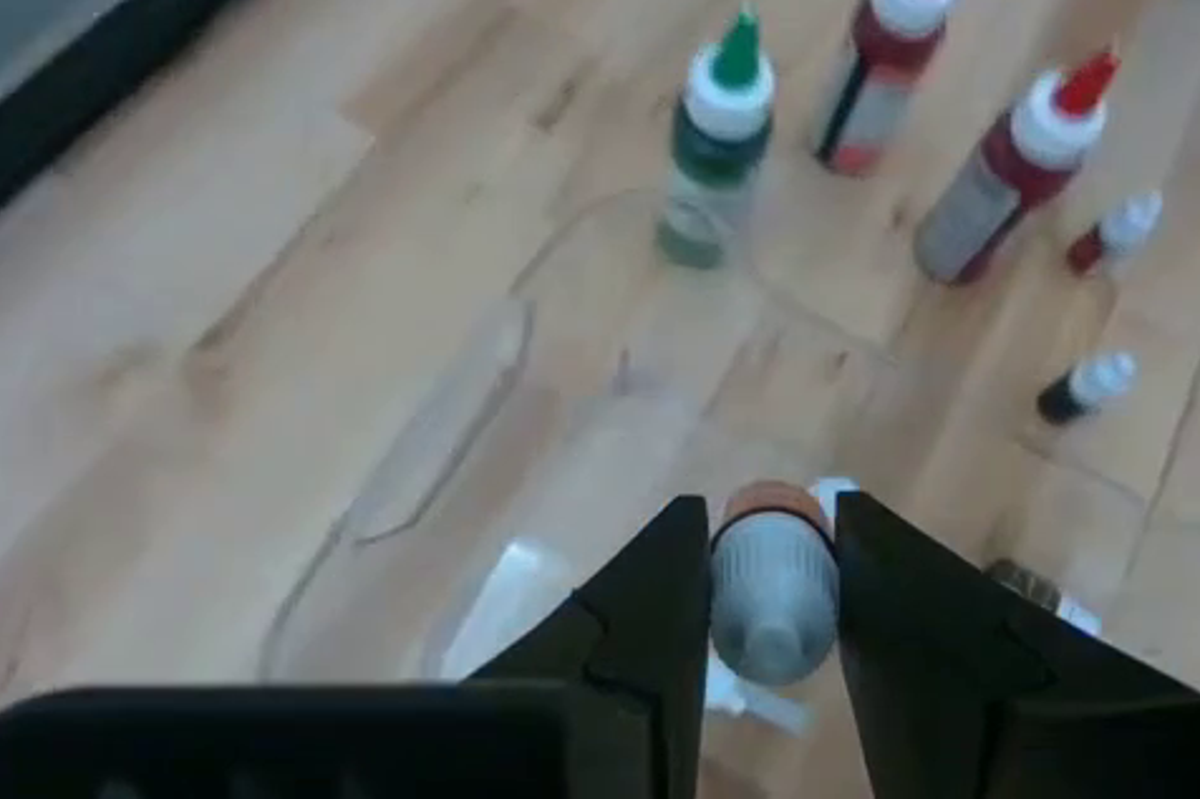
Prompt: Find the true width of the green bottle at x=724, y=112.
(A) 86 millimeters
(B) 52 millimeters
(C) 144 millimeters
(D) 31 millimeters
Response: (D)

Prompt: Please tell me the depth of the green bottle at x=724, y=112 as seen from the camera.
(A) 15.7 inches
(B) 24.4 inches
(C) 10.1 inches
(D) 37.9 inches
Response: (C)

